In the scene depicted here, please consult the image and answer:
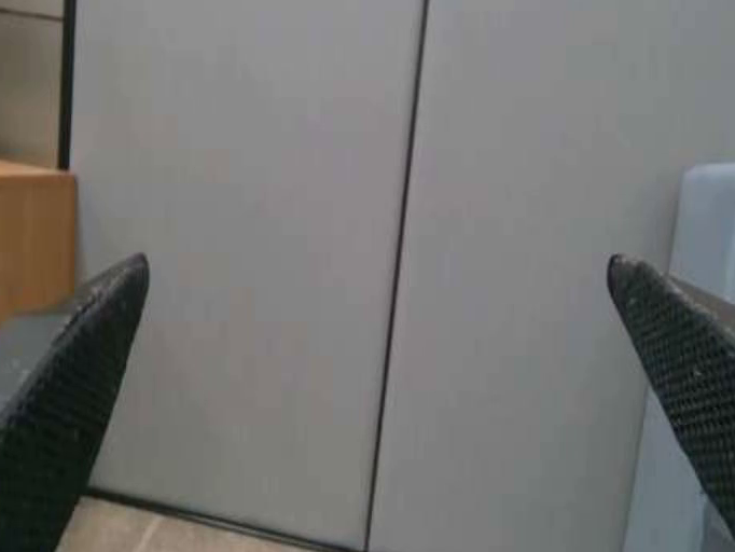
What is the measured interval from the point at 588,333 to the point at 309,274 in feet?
1.449

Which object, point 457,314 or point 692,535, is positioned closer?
point 692,535

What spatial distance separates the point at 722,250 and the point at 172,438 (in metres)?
0.871

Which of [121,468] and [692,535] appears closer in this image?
[692,535]

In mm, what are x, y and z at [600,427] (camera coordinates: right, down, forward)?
(369, 180, 862)

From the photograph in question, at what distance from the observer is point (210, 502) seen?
3.109 feet

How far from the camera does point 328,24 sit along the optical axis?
0.783 meters

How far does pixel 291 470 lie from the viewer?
3.033 feet

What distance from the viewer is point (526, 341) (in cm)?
84.7

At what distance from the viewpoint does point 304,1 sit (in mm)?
780

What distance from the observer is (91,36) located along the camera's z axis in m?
0.814

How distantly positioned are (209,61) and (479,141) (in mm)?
426

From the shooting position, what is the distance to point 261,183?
32.85 inches

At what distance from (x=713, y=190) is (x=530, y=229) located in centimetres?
23.7

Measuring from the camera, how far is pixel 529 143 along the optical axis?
790 millimetres

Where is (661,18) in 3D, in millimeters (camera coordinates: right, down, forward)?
(403, -266, 740)

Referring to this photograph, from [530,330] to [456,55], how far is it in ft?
1.108

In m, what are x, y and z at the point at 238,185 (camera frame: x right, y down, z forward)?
(-0.209, -0.109, 0.838)

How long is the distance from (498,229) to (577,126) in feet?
0.511

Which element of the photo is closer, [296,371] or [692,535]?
[692,535]

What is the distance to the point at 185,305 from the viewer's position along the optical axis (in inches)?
34.63
